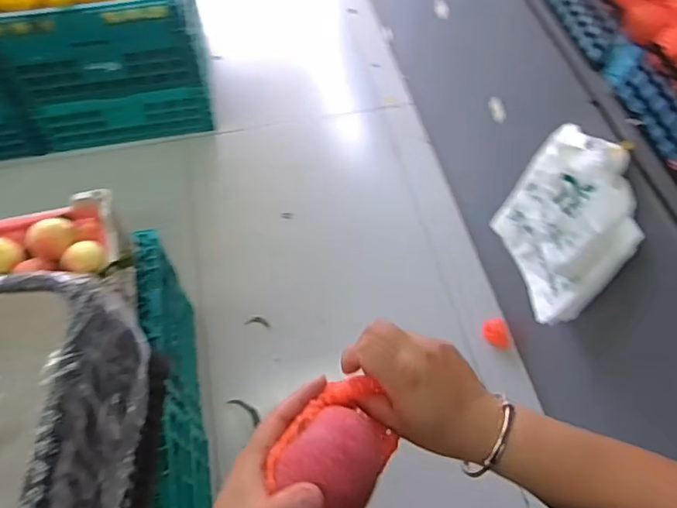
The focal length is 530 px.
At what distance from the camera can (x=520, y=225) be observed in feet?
3.723

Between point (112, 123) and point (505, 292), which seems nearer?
point (505, 292)

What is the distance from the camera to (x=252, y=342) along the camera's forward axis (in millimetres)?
1467

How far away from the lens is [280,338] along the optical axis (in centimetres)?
148.5

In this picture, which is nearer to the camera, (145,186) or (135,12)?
(135,12)

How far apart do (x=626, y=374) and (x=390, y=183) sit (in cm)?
88.4

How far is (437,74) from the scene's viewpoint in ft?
4.989

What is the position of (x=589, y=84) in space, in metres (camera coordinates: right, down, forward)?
(0.436, -0.296, 0.922)

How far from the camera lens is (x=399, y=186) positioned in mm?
1662

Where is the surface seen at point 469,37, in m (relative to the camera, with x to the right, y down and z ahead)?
(0.322, -0.535, 1.309)

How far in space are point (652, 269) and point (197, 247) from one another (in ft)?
3.885

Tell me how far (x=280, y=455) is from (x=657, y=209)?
0.752 metres

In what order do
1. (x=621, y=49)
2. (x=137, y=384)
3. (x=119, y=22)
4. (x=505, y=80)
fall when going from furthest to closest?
(x=119, y=22)
(x=505, y=80)
(x=621, y=49)
(x=137, y=384)

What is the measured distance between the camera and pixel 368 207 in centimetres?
166.1

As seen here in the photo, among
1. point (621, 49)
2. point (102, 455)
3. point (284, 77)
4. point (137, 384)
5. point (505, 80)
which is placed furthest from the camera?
point (284, 77)

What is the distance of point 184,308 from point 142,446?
2.034ft

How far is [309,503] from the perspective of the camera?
1.033 feet

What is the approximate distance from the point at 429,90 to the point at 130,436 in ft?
4.231

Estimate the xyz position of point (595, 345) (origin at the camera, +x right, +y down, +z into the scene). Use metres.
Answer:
(0.527, 0.188, 1.087)

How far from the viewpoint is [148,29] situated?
1450 millimetres

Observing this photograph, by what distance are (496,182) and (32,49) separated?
4.322 ft

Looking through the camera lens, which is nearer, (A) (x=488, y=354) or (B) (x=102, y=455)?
(B) (x=102, y=455)

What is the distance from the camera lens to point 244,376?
1437mm
